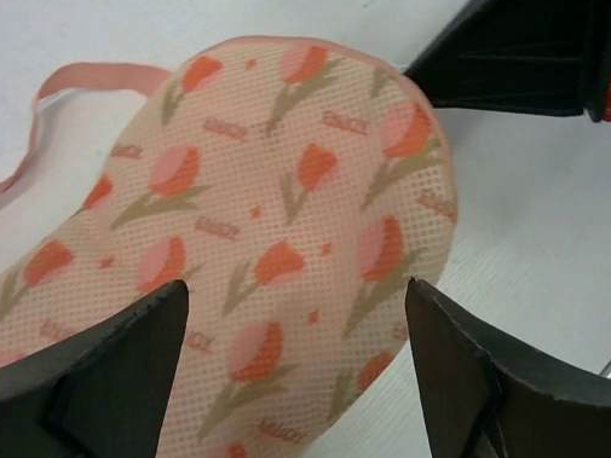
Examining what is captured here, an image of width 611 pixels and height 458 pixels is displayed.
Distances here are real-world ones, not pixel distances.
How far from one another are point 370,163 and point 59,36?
215mm

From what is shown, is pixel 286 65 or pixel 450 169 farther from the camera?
pixel 286 65

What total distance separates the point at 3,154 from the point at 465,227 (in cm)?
27.4

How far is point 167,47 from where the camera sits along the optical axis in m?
0.293

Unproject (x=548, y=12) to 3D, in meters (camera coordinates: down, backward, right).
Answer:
(-0.083, -0.170, 0.093)

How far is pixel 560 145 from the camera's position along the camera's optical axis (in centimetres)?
30.5

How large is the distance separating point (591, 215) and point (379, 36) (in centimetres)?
18.3

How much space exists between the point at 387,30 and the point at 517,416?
290 mm

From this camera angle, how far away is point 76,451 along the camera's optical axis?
81 mm

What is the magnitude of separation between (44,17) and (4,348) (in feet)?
0.657

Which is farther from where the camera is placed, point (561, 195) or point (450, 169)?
point (561, 195)

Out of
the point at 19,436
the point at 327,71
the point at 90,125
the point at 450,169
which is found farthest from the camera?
the point at 90,125

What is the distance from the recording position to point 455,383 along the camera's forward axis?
0.099 meters

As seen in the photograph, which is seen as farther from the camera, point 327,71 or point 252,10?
point 252,10

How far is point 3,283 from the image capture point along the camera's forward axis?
0.724 feet

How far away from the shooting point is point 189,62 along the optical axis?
23.4cm

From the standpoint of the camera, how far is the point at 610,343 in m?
0.283

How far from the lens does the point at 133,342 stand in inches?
4.11

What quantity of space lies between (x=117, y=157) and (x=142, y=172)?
0.052ft

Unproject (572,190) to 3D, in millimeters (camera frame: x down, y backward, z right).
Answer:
(-26, -300, 176)

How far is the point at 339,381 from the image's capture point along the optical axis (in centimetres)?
20.1

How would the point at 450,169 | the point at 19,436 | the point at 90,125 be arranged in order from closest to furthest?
the point at 19,436 < the point at 450,169 < the point at 90,125

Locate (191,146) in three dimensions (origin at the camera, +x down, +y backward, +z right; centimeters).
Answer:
(-3.9, -22.6, -5.4)
